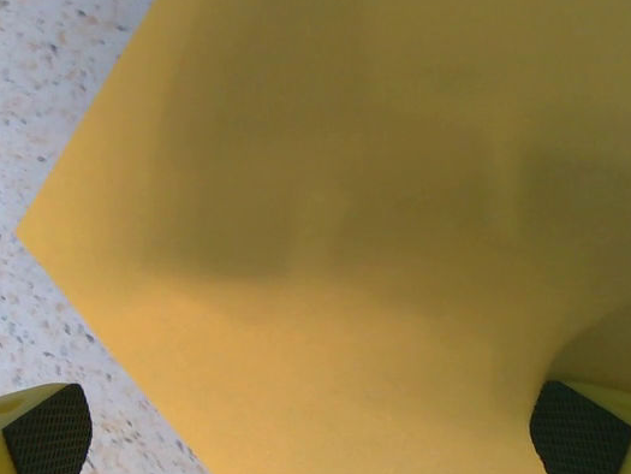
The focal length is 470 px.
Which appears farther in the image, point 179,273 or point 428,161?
point 179,273

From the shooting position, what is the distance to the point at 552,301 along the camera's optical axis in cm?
9.2

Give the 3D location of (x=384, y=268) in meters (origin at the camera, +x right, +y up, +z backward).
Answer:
(0.015, -0.007, -0.103)

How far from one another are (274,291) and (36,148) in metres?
0.084

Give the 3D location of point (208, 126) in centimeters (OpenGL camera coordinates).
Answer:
(-2.6, 2.7, -11.4)

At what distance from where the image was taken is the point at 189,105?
0.380 feet

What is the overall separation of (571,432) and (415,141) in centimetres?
6.1

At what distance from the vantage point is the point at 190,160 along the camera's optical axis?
0.117 metres

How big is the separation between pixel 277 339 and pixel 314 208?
3.3 cm

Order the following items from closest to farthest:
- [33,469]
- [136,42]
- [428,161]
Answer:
1. [33,469]
2. [428,161]
3. [136,42]

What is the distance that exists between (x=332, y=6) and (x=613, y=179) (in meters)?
0.066

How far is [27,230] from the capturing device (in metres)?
0.138

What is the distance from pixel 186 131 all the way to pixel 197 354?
2.23 inches

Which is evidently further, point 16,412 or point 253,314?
point 253,314

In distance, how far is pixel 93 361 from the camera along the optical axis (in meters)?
0.133

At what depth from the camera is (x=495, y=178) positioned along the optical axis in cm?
9.4

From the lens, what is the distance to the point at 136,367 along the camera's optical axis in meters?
0.128

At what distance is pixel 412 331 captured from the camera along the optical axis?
0.334ft

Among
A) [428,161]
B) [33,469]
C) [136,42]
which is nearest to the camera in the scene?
[33,469]

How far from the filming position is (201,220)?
0.385 feet

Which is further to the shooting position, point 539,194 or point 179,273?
point 179,273

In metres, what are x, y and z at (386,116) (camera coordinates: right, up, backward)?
(0.015, 0.026, -0.100)

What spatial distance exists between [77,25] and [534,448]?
15.2 cm
